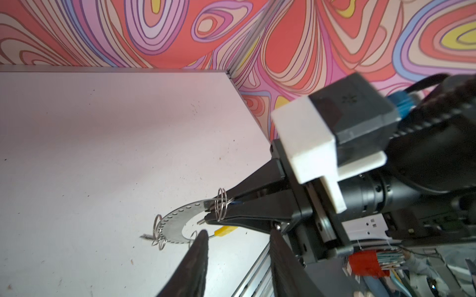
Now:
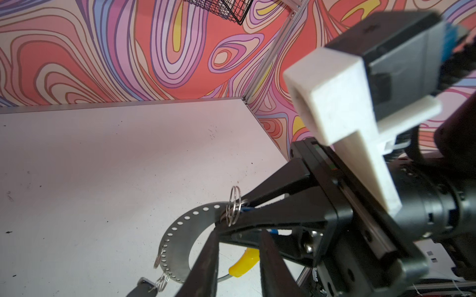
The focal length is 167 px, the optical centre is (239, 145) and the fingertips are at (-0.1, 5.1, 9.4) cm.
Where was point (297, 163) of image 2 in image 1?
[275, 164]
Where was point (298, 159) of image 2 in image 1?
[276, 159]
